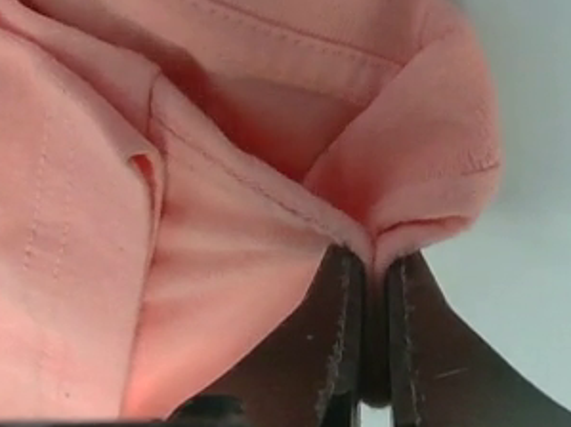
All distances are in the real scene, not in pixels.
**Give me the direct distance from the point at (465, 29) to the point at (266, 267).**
2.7 in

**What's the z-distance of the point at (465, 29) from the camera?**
5.2 in

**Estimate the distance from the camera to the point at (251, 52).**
6.1 in

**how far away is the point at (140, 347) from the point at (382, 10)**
4.1 in

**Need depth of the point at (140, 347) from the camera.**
7.6 in

